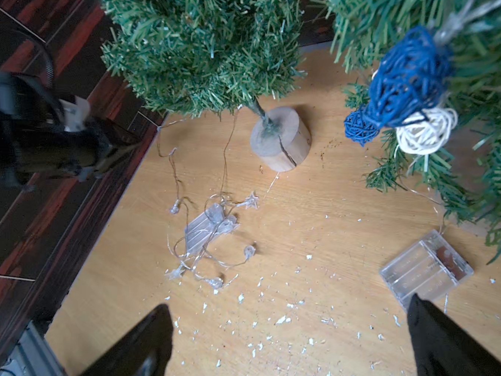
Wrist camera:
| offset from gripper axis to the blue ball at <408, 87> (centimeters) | right 4 / up 8 |
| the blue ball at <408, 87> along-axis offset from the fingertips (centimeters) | 2 |
